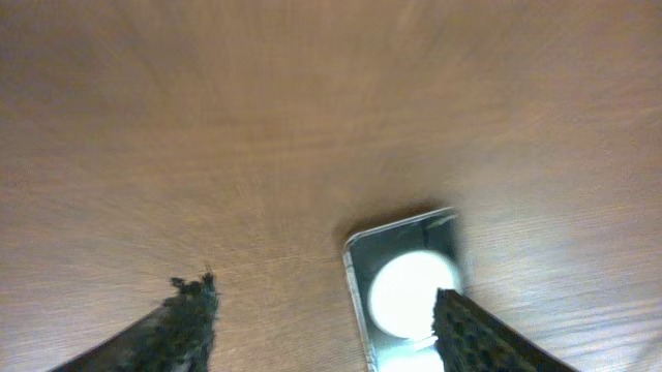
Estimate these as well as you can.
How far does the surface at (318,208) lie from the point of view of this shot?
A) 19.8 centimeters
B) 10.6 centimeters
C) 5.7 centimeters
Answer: A)
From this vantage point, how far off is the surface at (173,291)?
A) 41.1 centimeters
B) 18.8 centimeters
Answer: B)
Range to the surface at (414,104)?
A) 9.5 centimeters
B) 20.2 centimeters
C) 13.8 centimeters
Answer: B)
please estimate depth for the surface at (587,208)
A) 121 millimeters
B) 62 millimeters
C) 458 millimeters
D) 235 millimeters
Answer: D)
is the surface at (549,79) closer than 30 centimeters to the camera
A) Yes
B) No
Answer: A)
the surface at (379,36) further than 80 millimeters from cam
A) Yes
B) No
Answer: A)
